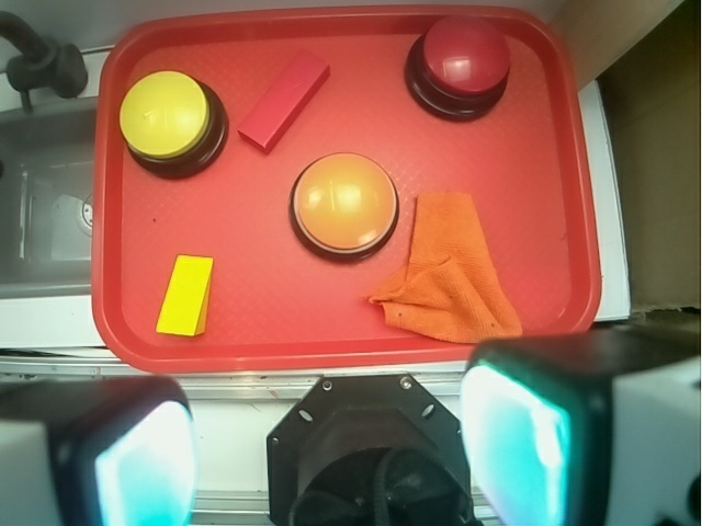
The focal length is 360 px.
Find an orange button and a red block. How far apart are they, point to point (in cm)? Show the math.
Orange button: at (343, 201), depth: about 27.6 cm
Red block: at (283, 102), depth: about 29.2 cm
Gap across the image: about 9.7 cm
Depth gap = 29.2 - 27.6 = 1.6 cm
Distance = sqrt(gap across the image^2 + depth gap^2) = sqrt(9.7^2 + 1.6^2) = 9.8 cm
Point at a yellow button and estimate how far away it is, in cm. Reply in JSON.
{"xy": [167, 114], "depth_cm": 27.1}
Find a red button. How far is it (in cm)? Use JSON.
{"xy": [463, 57], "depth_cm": 27.8}
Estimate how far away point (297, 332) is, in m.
0.291
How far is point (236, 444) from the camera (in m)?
0.287
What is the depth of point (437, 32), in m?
0.281
